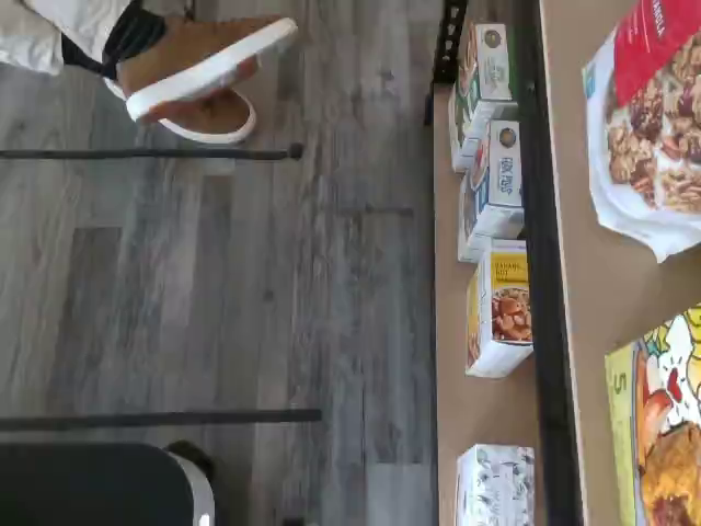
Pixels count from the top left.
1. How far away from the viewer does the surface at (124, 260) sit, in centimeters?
I'd estimate 108.9 centimeters.
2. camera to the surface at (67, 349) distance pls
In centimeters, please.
The camera is 105.0 centimeters from the surface at (67, 349).
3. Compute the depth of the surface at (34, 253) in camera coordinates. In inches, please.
Around 43.3 inches.
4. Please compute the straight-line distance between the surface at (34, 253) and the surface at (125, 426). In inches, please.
Around 13.1 inches.
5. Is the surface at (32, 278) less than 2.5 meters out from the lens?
yes
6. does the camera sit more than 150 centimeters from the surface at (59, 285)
no
